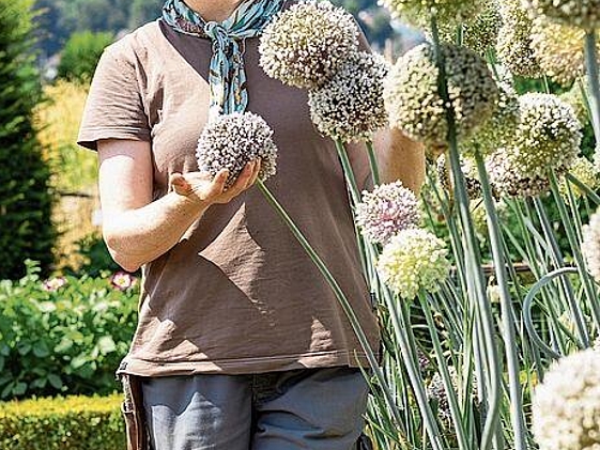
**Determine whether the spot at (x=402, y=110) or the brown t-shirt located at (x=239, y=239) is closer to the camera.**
The spot at (x=402, y=110), by the look of it.

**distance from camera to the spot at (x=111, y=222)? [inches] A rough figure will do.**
137 in.

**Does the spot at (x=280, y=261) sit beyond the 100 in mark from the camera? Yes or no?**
yes

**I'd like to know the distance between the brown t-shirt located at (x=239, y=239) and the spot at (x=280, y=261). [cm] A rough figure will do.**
Somewhere around 9 cm.

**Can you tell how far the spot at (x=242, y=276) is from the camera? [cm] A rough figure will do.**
I'd estimate 354 cm.

